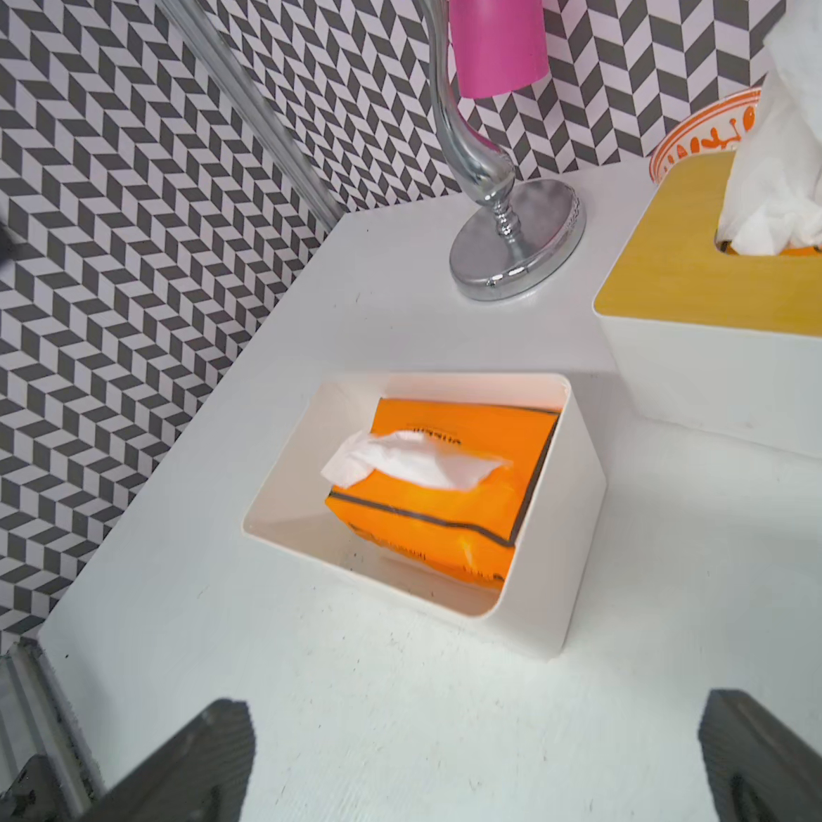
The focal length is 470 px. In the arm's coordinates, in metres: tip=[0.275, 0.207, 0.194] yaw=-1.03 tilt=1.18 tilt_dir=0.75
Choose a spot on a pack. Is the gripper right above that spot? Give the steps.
Pack: at (439, 505)
Spot straight below the gripper: (624, 786)
Offset right in the picture ≈ -0.059 m
Offset up in the picture ≈ 0.119 m
Picture right, in the arm's axes = (cos(yaw), sin(yaw)) = (cos(-1.03), sin(-1.03)) = (0.515, -0.857)
Picture up, in the arm's axes = (-sin(yaw), cos(yaw)) = (0.857, 0.515)
Move = offset right × picture right + offset up × picture up = -0.059 × (0.515, -0.857) + 0.119 × (0.857, 0.515) = (0.072, 0.112) m
Goal = tip + move = (0.275, 0.207) + (0.072, 0.112) = (0.347, 0.319) m
Distance to move = √(0.072² + 0.112²) = 0.133 m
Lined up (within 0.02 m)? 0.133 ≥ 0.02, so no
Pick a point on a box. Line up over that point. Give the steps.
Box: at (562, 526)
Spot straight below the gripper: (624, 786)
Offset right in the picture ≈ 0.001 m
Offset up in the picture ≈ 0.107 m
Picture right, in the arm's axes = (cos(yaw), sin(yaw)) = (cos(-1.03), sin(-1.03)) = (0.515, -0.857)
Picture up, in the arm's axes = (-sin(yaw), cos(yaw)) = (0.857, 0.515)
Move = offset right × picture right + offset up × picture up = 0.001 × (0.515, -0.857) + 0.107 × (0.857, 0.515) = (0.092, 0.054) m
Goal = tip + move = (0.275, 0.207) + (0.092, 0.054) = (0.367, 0.261) m
Distance to move = √(0.092² + 0.054²) = 0.107 m
Lined up already (within 0.02 m)? 0.107 ≥ 0.02, so no
